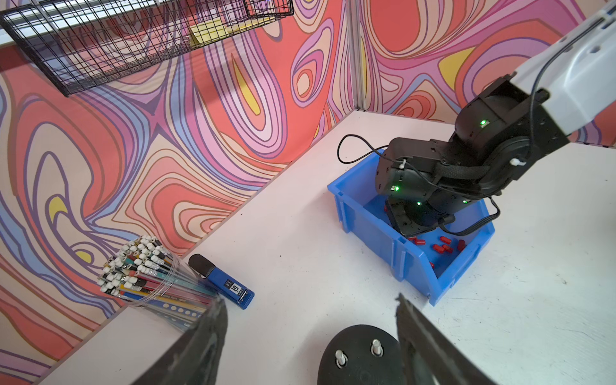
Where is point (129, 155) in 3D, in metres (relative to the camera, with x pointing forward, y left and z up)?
(0.440, 0.368, 0.065)

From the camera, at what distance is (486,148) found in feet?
0.768

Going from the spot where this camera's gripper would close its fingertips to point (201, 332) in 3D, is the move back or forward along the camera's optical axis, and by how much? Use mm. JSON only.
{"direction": "back", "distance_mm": 19}

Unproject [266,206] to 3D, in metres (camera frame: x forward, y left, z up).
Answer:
(0.606, 0.120, -0.045)

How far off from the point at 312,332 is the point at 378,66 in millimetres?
816

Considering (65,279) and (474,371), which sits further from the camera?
(65,279)

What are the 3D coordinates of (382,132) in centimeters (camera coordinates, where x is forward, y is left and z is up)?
(72.4, -24.7, 17.8)

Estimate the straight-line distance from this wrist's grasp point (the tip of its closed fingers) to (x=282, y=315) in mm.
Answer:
341

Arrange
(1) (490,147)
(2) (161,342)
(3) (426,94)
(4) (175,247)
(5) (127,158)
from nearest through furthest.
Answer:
1. (1) (490,147)
2. (2) (161,342)
3. (5) (127,158)
4. (4) (175,247)
5. (3) (426,94)

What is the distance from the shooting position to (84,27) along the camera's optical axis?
0.347 m

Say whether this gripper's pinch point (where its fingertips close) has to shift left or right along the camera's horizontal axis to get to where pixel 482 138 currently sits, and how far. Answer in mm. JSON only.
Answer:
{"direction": "right", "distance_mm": 190}

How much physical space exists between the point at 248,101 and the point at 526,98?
553 millimetres

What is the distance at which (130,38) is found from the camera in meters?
0.392

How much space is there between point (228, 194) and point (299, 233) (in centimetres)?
25.2

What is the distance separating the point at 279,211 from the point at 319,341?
0.302 m

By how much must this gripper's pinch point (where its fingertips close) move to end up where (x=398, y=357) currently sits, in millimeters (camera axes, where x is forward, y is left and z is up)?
(135, -95, -118)

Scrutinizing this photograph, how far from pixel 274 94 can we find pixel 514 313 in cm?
67.6

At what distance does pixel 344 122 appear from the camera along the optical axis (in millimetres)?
836

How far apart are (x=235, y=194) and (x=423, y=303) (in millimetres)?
522

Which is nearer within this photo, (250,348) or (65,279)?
(250,348)

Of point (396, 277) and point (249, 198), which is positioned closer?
point (396, 277)

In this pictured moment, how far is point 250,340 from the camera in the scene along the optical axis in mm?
374

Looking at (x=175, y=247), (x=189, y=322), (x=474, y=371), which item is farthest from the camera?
(x=175, y=247)

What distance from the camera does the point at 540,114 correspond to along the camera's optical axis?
7.80 inches

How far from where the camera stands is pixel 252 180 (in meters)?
0.669

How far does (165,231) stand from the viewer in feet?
1.731

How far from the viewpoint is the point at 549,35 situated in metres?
0.482
